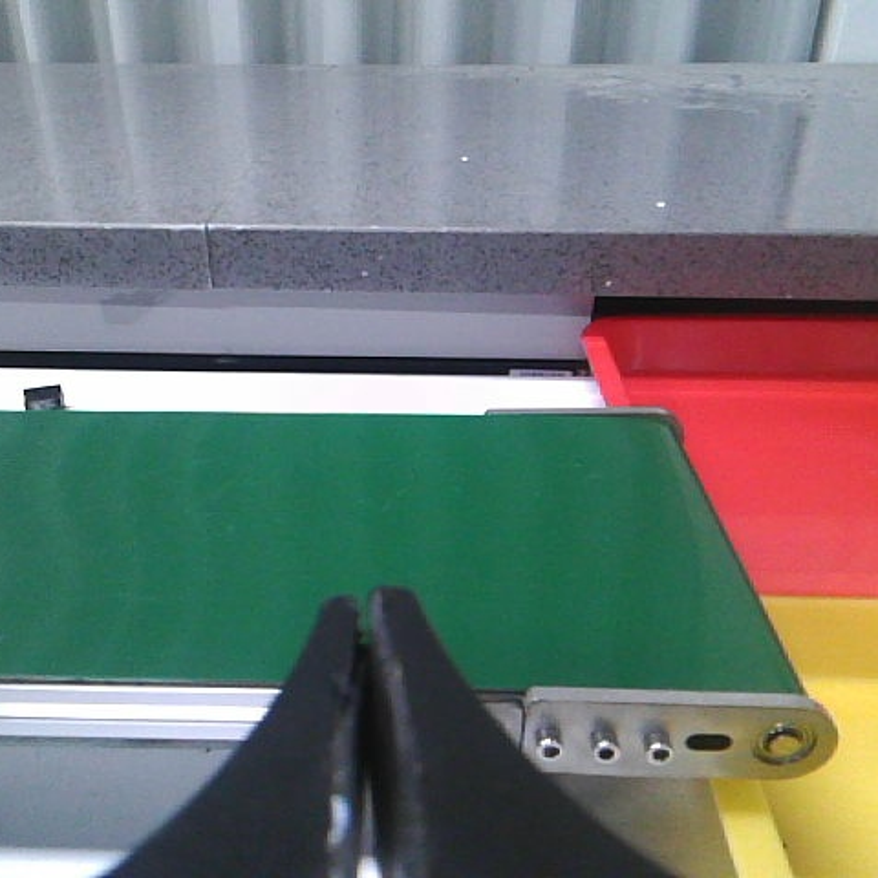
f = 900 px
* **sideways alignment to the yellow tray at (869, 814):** 6 in to the right
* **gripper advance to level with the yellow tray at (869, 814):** 5 in
